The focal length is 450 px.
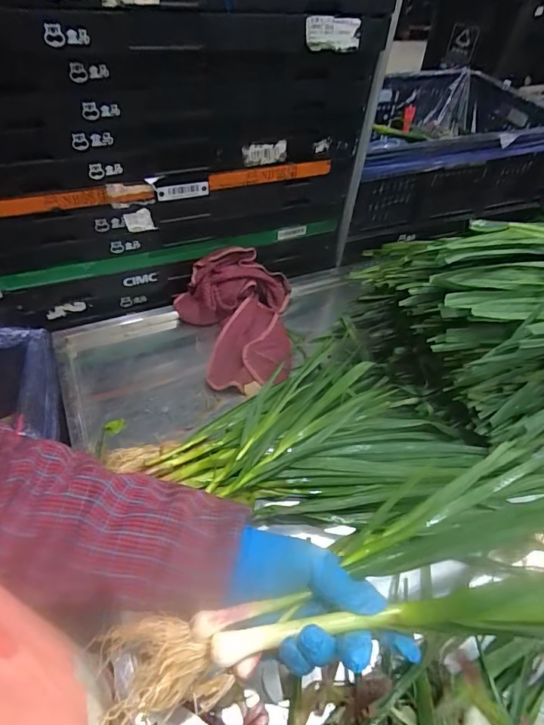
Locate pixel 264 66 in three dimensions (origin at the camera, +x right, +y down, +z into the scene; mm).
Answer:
(-9, -388, 586)

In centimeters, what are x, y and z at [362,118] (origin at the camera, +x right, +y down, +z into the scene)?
(14.2, -38.5, 70.7)

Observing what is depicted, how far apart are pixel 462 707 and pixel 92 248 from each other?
0.749 meters

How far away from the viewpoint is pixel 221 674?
313 mm

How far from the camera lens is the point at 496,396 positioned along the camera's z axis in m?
0.624

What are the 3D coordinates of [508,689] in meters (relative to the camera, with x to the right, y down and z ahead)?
(0.254, 0.352, 0.482)

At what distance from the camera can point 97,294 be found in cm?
75.8

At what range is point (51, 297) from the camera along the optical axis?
72.9cm

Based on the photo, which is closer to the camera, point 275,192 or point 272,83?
point 272,83

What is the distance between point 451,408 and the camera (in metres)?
0.652

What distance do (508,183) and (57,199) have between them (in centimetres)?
98.6

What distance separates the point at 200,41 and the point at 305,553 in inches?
23.23

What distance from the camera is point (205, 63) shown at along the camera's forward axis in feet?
1.888

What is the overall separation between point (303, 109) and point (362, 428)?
0.479 m

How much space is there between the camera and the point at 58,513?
322 millimetres

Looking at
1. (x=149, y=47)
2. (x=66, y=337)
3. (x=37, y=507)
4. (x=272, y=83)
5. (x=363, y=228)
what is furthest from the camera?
(x=363, y=228)

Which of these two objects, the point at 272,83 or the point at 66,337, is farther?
the point at 66,337

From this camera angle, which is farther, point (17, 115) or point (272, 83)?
point (272, 83)

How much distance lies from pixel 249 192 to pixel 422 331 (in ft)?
1.181

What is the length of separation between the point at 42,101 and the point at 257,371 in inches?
18.02

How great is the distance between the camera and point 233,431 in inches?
24.37

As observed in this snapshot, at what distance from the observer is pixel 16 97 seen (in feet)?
1.764

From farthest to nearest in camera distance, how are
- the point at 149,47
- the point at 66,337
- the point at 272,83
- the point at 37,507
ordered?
the point at 66,337 > the point at 272,83 > the point at 149,47 > the point at 37,507
